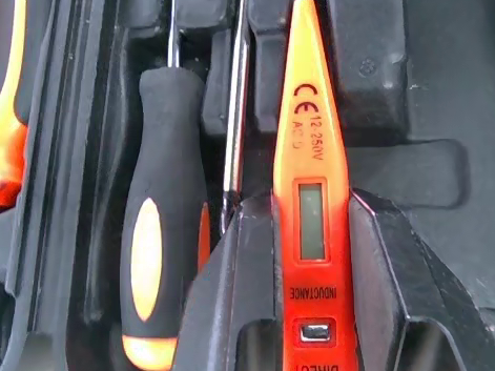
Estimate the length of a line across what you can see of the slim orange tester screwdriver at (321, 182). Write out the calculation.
Real span ≈ 1.6 cm
Endpoints: (274, 184), (348, 181)
Span in the image = √((348 - 274)² + (184 - 181)²) = 74 px
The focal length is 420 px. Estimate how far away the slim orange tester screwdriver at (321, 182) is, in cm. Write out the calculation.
Distance from the camera = focal length · real span / span in the image = 420 · 1.6 / 74 = 9.1 cm
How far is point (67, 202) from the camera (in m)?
0.112
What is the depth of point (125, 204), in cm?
11.9
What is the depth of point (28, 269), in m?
0.112
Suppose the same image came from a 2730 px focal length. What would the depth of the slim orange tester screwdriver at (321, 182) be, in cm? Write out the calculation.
Distance from the camera = focal length · real span / span in the image = 2730 · 1.6 / 74 = 59.0 cm
